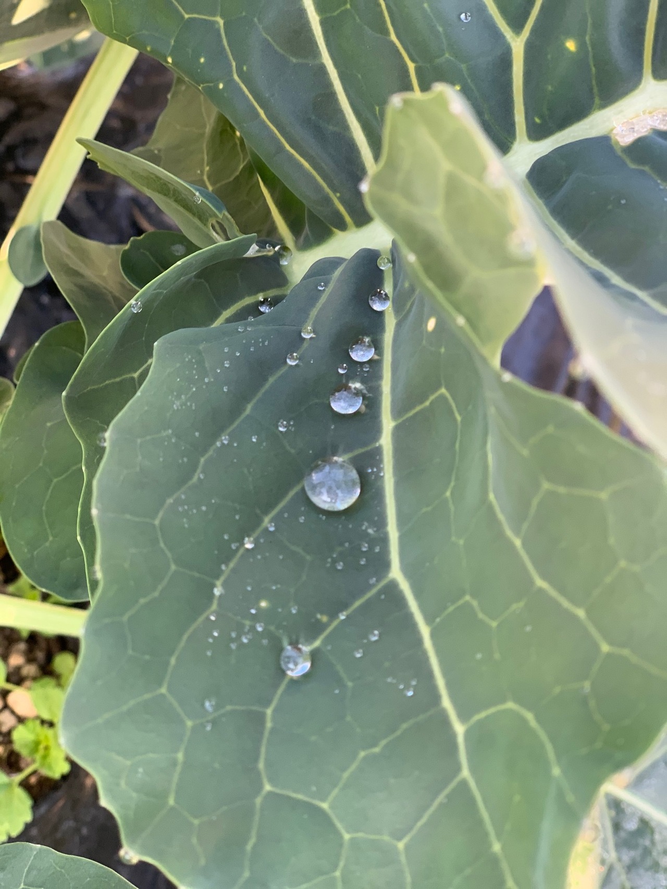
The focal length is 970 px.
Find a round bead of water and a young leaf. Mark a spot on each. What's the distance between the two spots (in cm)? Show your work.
Round bead of water: at (333, 485), depth ≈ 13.1 cm
Young leaf: at (139, 332), depth ≈ 15.1 cm
Gap in the image plane ≈ 3.8 cm
Depth gap = 15.1 − 13.1 = 2.0 cm
Total distance = √(gap in the image plane² + depth gap²) = √(3.8² + 2.0²) = 4.3 cm
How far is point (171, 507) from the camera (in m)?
0.125
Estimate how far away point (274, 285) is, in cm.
16.3
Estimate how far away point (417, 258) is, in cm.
10.5
